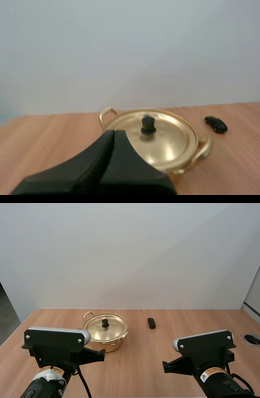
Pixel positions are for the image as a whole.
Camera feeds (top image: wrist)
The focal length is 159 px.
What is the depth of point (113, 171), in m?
0.06
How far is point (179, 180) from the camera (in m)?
0.28
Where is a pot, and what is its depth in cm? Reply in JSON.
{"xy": [162, 140], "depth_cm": 26.5}
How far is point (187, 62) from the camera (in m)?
0.46
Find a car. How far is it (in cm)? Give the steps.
Location: (216, 124)
Edge pixels: (208, 116), (224, 132)
Size in the image = √((224 − 208)² + (132 − 116)²) = 23 px
True size ≈ 6.0 cm
Distance = focal length × true size / size in the image = 159 × 6.0 / 23 = 41.5 cm
